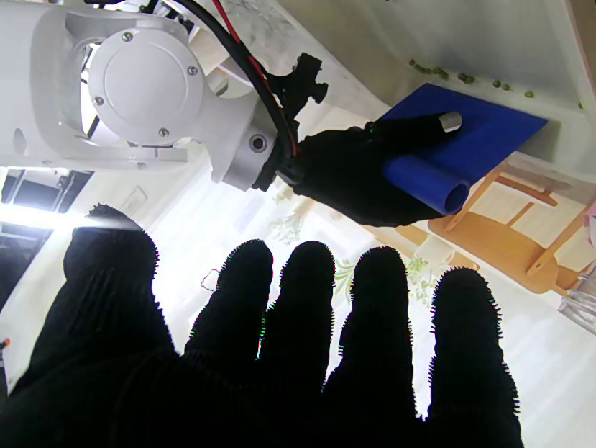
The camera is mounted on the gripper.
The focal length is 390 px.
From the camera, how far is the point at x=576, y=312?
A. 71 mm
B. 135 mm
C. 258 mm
B. 135 mm
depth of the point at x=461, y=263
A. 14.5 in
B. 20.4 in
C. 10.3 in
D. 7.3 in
B. 20.4 in
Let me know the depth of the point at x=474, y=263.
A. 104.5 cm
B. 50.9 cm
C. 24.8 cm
B. 50.9 cm
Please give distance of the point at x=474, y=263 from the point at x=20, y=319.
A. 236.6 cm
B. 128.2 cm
B. 128.2 cm
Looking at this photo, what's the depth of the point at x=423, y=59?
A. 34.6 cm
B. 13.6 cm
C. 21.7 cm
A. 34.6 cm
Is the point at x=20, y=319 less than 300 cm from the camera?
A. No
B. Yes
B. Yes
